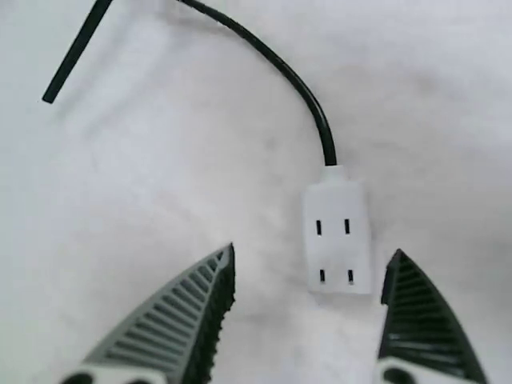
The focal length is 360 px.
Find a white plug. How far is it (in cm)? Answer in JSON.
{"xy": [334, 212], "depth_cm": 15.3}
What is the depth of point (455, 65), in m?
0.140
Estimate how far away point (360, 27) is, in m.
0.143
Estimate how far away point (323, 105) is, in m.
0.152
